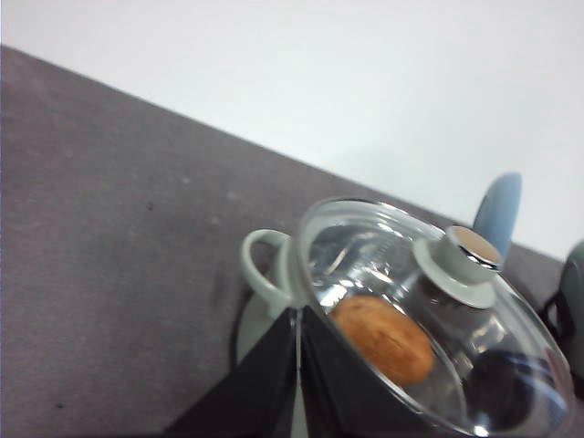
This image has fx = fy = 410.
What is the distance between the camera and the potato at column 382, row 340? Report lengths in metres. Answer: 0.343 metres.
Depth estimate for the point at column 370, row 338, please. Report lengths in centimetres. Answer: 34.5 centimetres.
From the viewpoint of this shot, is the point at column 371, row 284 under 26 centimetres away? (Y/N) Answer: N.
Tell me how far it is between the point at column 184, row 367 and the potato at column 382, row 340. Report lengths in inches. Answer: 6.6 inches.
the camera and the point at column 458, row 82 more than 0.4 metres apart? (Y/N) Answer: Y.
